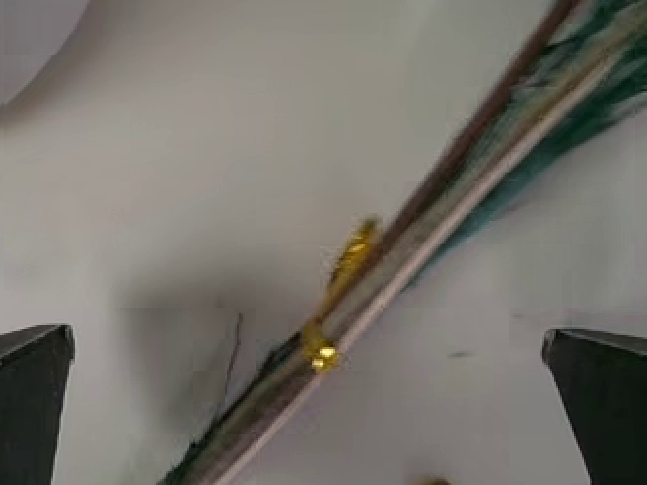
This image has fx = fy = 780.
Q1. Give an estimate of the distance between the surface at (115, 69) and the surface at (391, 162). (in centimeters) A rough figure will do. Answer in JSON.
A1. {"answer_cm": 5}

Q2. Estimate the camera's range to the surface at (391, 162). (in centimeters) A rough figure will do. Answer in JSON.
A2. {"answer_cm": 12}

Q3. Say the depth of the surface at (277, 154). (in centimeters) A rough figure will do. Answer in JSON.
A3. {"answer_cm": 12}

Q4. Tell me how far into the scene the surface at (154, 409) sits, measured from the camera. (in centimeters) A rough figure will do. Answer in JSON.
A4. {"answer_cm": 12}

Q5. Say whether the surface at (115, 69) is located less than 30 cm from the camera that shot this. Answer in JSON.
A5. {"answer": true}

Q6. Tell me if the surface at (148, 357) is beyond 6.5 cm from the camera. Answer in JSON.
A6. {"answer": true}

